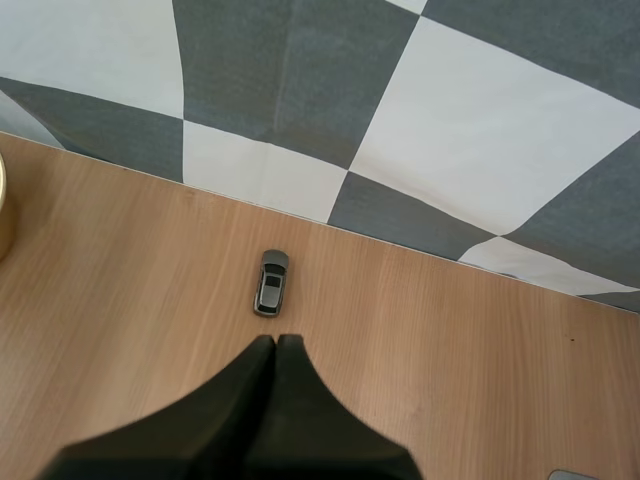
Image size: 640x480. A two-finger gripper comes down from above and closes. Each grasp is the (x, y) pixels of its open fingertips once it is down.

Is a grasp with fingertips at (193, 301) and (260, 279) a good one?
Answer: No

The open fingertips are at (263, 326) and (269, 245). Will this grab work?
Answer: Yes

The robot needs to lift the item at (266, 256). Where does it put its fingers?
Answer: [[247, 280], [294, 288]]

